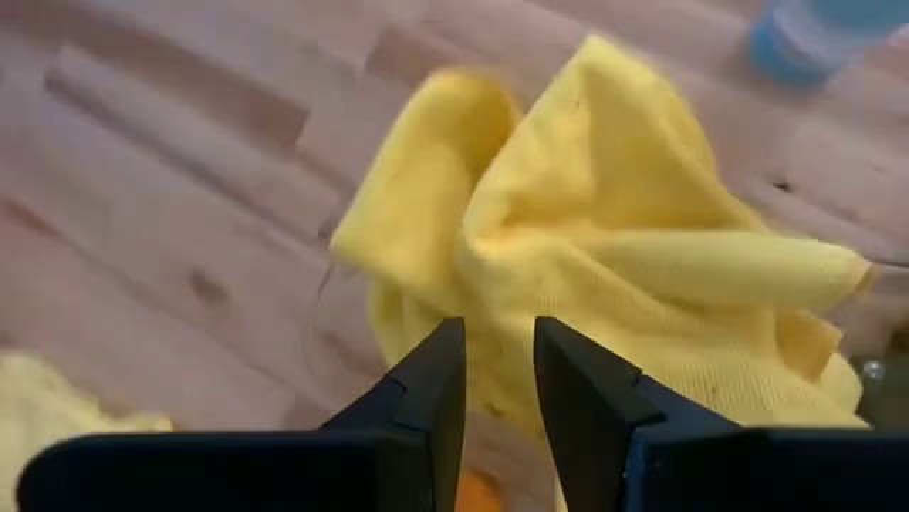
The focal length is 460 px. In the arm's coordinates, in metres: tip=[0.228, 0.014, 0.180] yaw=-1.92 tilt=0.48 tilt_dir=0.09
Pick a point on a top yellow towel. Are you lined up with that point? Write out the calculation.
Top yellow towel: pixel (557, 212)
Spot straight below the gripper: (529, 316)
Error right in the image: about 0.011 m
Error up in the image: about 0.043 m
Image right, in the arm's axes = (cos(yaw), sin(yaw)) = (cos(-1.92), sin(-1.92)) = (-0.342, -0.940)
Image up, in the arm's axes = (-sin(yaw), cos(yaw)) = (0.940, -0.342)
Move = error right * image right + error up * image up = 0.011 * (-0.342, -0.940) + 0.043 * (0.940, -0.342) = (0.037, -0.025) m
New position = tip + move = (0.228, 0.014) + (0.037, -0.025) = (0.265, -0.011) m
Length of the move = sqrt(0.037^2 + (-0.025)^2) = 0.045 m
Lined up (within 0.02 m)? 0.045 >= 0.02, so no
